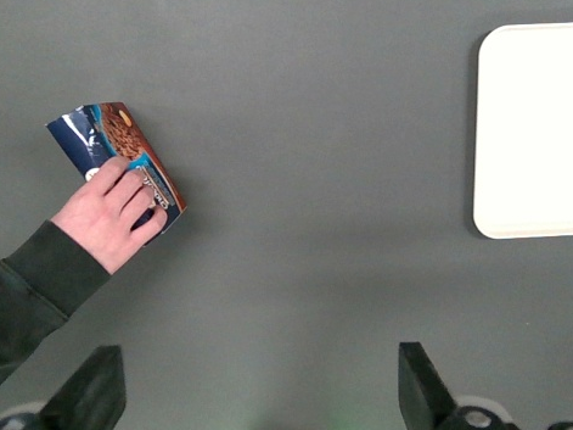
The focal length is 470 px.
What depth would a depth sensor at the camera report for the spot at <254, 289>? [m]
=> 0.601
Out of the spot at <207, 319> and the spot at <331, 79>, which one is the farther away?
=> spot at <207, 319>
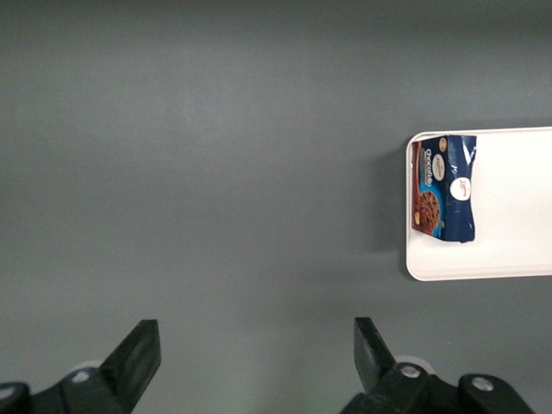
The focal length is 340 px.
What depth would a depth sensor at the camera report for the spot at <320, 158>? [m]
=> 0.544
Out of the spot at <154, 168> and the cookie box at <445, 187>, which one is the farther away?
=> spot at <154, 168>
